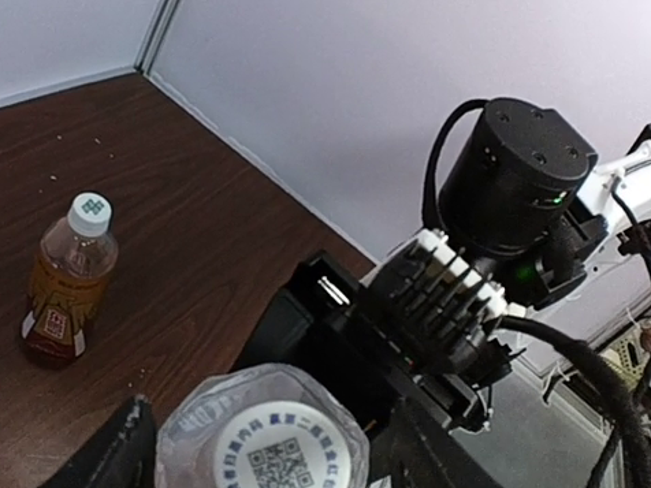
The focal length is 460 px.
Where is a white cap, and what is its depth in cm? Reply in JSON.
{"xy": [89, 213], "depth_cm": 31.2}
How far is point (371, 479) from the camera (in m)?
0.14
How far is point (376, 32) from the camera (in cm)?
68.8
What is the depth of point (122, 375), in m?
0.42
